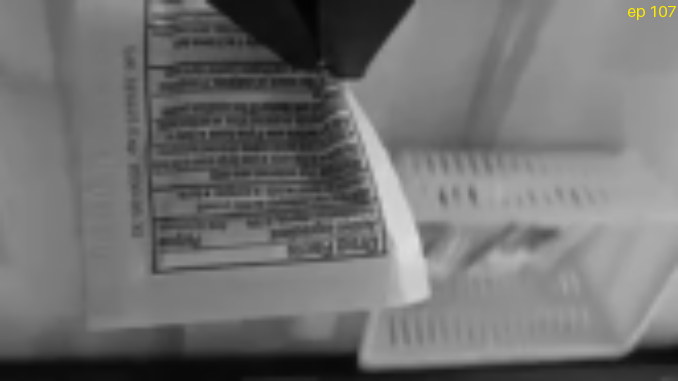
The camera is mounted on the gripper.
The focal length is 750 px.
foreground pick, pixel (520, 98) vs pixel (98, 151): pixel (98, 151)
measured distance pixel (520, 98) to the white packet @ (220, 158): 258 millimeters
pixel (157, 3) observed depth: 111 millimeters
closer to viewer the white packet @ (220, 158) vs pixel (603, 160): the white packet @ (220, 158)
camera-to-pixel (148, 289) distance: 108 millimeters
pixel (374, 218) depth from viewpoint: 105 millimeters
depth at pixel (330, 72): 108 millimeters
